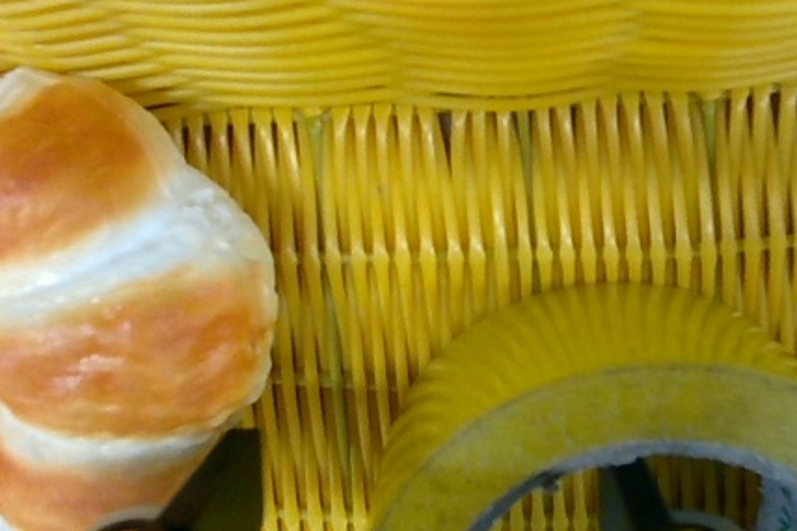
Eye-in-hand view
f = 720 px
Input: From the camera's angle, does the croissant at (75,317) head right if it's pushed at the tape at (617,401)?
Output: yes
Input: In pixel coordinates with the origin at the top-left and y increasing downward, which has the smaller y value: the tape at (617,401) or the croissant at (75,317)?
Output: the croissant
